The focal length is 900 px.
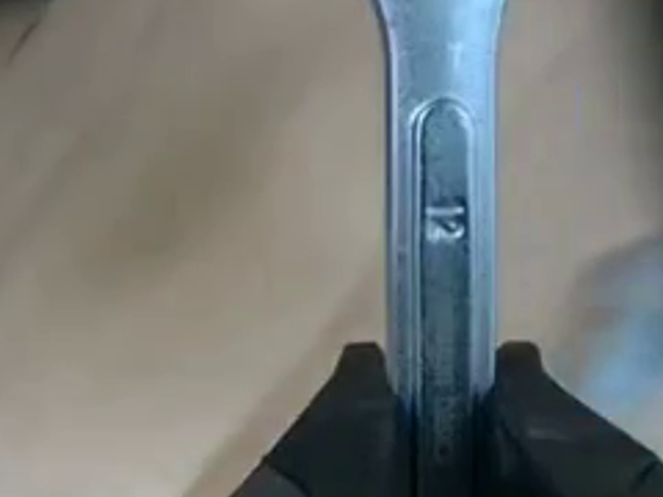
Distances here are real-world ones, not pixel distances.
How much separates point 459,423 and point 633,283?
0.111 meters

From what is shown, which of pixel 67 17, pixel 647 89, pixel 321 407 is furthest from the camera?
pixel 647 89

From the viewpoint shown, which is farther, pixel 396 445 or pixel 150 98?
pixel 150 98

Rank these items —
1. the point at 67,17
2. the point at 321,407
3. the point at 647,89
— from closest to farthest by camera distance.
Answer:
1. the point at 321,407
2. the point at 67,17
3. the point at 647,89

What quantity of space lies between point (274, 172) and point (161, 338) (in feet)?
0.121

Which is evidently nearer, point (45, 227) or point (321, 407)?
point (321, 407)

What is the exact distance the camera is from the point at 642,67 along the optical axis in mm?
182

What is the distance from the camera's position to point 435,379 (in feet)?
0.288

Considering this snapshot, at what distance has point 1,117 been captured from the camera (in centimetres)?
15.5

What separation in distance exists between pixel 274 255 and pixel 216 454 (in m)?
0.039

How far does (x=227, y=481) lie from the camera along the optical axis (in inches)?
6.70

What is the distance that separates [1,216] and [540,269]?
0.337ft

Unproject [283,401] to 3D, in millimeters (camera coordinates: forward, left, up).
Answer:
(171, 9, -29)

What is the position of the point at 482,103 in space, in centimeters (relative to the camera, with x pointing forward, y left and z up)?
(9.0, -1.5, 1.5)

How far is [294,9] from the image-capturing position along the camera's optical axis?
0.165 metres

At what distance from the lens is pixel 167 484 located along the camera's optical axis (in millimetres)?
168

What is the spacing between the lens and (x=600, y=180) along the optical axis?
0.596ft

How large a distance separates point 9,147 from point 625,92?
119mm

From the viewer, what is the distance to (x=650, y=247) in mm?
185

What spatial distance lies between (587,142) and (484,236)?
0.327 feet

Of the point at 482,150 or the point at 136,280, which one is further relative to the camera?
the point at 136,280

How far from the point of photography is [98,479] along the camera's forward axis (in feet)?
0.540

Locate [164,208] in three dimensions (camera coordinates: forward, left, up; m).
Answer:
(0.163, 0.030, 0.007)
